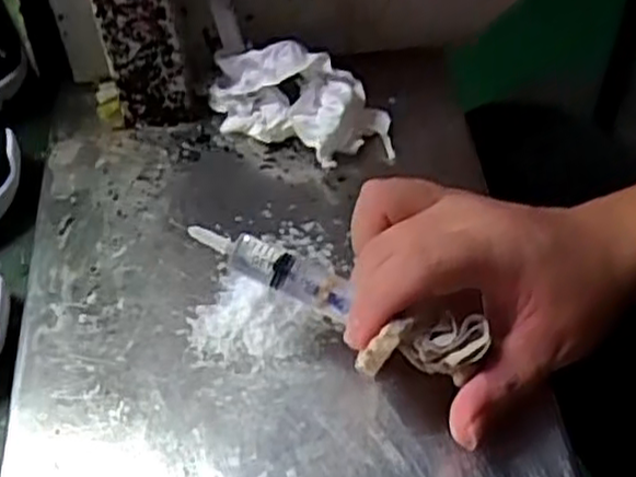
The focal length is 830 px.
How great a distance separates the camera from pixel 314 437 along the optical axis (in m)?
0.346

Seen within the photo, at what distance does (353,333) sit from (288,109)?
17.1 cm

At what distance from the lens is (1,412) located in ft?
1.287

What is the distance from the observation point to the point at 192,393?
0.362 metres

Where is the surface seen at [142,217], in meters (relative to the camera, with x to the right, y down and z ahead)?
(-0.092, -0.011, 0.429)

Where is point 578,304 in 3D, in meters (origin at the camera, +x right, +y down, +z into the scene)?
(0.104, 0.026, 0.332)

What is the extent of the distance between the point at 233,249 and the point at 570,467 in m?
0.164

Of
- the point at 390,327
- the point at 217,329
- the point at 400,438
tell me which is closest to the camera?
the point at 390,327

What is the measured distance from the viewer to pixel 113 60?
0.435 meters

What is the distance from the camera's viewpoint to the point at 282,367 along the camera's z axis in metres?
0.368

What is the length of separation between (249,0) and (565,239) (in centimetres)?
21.5

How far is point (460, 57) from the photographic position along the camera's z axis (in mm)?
497

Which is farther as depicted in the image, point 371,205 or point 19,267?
point 19,267

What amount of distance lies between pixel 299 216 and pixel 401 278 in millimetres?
121

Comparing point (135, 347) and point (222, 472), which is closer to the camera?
point (222, 472)

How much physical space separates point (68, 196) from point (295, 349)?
157 millimetres

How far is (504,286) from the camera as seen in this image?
0.333 m

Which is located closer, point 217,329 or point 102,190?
point 217,329

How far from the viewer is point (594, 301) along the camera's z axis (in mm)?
338

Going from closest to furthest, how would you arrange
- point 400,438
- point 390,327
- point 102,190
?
point 390,327, point 400,438, point 102,190

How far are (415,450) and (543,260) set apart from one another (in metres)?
0.093

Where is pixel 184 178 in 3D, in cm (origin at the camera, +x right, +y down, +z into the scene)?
(-7.2, -3.2, 44.5)

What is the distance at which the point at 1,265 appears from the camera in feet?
1.442
